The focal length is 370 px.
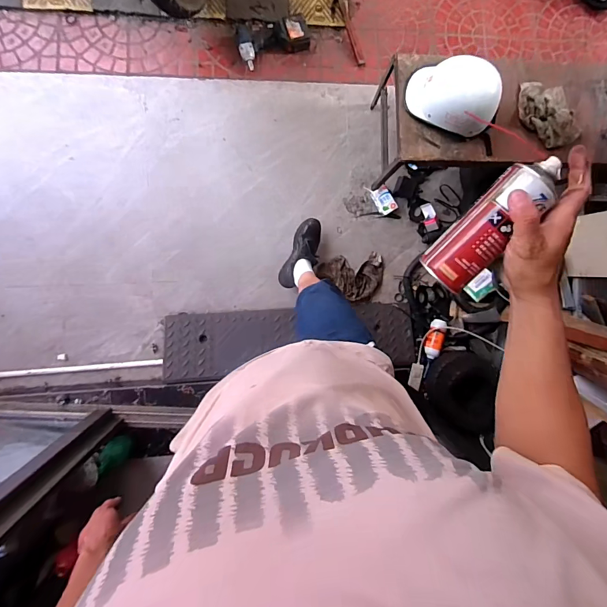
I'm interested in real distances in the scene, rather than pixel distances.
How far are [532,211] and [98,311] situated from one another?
1.552m

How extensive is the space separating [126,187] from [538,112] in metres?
1.504

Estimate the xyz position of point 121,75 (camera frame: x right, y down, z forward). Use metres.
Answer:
(-0.688, -0.882, 1.397)

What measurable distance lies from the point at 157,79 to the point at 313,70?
2.012ft

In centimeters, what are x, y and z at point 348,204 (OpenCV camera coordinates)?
(19.5, -42.3, 148.6)

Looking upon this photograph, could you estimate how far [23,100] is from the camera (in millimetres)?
1408

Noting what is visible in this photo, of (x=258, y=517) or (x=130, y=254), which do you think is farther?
(x=130, y=254)

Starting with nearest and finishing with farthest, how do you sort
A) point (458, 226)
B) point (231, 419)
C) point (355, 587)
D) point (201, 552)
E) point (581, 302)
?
point (355, 587)
point (201, 552)
point (231, 419)
point (458, 226)
point (581, 302)

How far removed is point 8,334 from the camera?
4.898ft

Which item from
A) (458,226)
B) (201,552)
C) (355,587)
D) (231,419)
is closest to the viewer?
(355,587)

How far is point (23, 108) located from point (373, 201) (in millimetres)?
1367

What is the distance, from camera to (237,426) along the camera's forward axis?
0.369 m

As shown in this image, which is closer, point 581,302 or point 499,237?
point 499,237

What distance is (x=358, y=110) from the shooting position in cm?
143.5

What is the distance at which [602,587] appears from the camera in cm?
21.8

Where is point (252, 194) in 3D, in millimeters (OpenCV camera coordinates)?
(-196, -445, 1462)

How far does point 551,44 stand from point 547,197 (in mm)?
1763

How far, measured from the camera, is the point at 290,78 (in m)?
1.433

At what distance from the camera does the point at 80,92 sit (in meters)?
1.396

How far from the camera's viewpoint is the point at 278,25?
1.355 metres

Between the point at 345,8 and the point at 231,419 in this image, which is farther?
the point at 345,8

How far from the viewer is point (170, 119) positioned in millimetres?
1416

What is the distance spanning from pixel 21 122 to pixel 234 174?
792 millimetres
